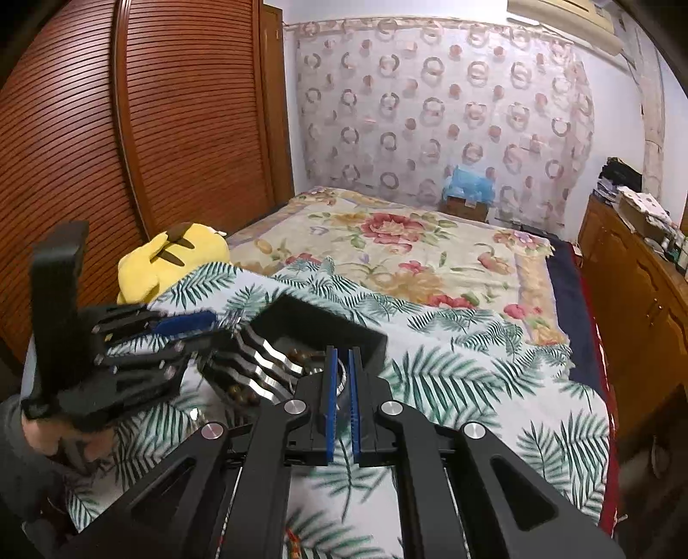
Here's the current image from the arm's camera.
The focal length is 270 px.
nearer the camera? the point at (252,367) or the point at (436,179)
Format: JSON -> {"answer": "point at (252,367)"}
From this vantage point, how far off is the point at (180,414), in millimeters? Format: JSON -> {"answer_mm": 223}
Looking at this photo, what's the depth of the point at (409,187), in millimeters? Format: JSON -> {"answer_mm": 1892}
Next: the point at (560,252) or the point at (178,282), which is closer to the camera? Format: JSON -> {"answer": "point at (178,282)"}
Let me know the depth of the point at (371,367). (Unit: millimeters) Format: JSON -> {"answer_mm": 214}
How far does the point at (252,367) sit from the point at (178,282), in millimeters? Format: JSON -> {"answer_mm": 325}
